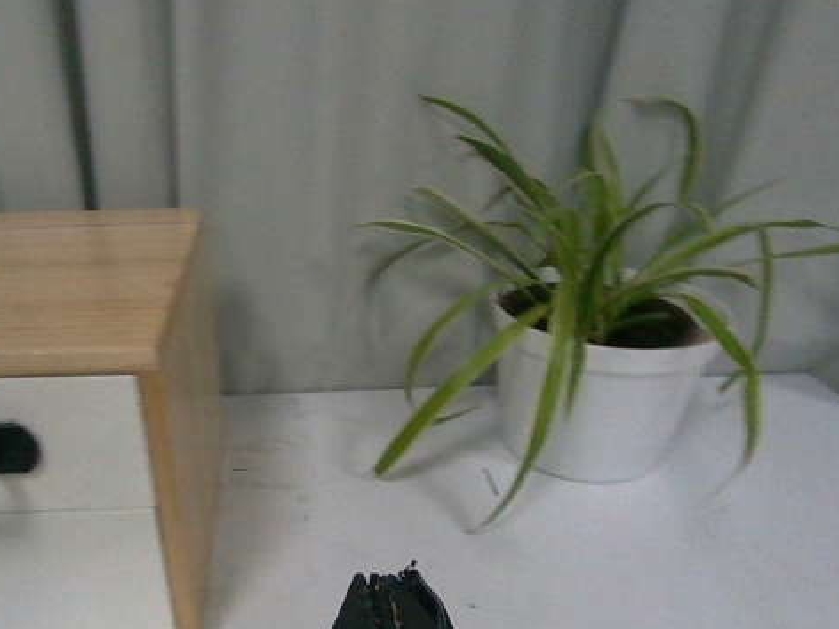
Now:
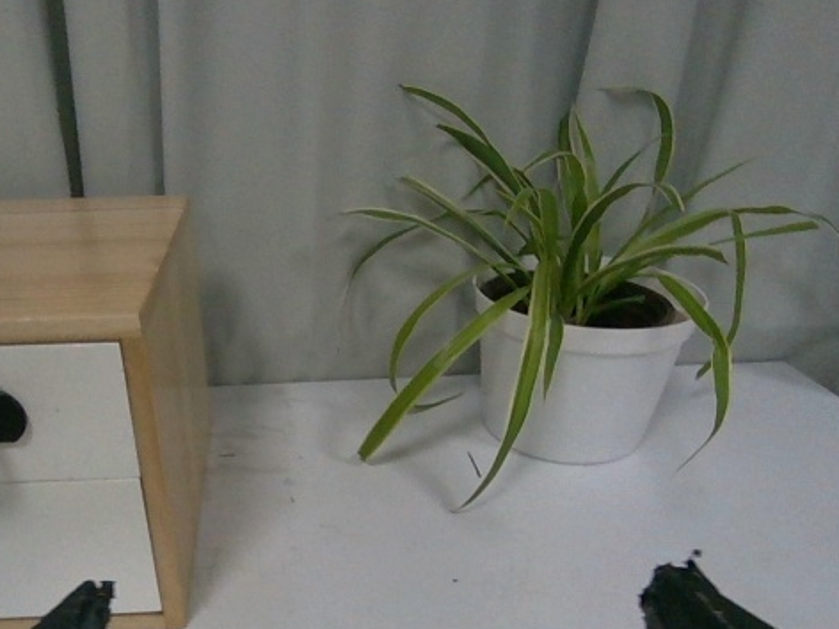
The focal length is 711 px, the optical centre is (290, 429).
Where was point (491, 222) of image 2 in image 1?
[511, 235]
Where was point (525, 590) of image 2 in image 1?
[543, 618]
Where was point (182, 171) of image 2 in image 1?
[196, 181]
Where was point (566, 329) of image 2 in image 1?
[588, 349]
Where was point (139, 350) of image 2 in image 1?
[156, 383]
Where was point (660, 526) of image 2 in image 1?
[681, 550]
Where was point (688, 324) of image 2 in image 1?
[712, 344]
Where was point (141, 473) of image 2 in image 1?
[156, 503]
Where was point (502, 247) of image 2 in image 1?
[521, 260]
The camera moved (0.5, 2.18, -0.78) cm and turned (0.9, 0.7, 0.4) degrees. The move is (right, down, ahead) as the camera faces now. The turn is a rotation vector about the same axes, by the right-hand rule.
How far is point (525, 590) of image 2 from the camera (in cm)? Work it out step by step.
Same point in image 1: (543, 618)
Lens distortion: small
Corrected for the turn = (543, 618) rotated by (-0.9, -0.7, -0.4) degrees = (536, 627)
Disparity in y = 627 − 590 = 37 px
Pixels from centre = 627 − 429 = 198 px
Depth = (focal length × move down − pixels from centre × move ahead) ÷ disparity = (711 × 2.18 − 198 × (-0.78)) ÷ 37 = (1549.98 − (-154.44)) ÷ 37 = 1704.42 ÷ 37 = 46.1 cm
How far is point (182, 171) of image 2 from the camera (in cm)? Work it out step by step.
Same point in image 1: (196, 181)
Lens distortion: small
Corrected for the turn = (196, 181) rotated by (-0.9, -0.7, -0.4) degrees = (186, 194)
Disparity in y = 194 − 171 = 23 px
Pixels from centre = 194 − 429 = -235 px
Depth = (focal length × move down − pixels from centre × move ahead) ÷ disparity = (711 × 2.18 − (-235) × (-0.78)) ÷ 23 = (1549.98 − 183.3) ÷ 23 = 1366.68 ÷ 23 = 59.4 cm
